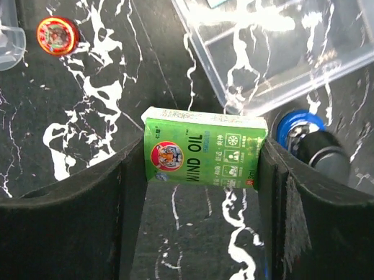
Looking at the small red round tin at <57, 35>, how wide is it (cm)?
Best guess: 2.6 cm.
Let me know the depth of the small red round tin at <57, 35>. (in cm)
Looks like 18.7 cm.
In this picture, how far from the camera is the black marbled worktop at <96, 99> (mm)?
I'd say 206 mm.
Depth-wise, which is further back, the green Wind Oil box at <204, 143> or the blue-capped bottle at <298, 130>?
the blue-capped bottle
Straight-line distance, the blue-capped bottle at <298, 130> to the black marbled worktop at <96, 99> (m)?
They're about 0.150 m apart.
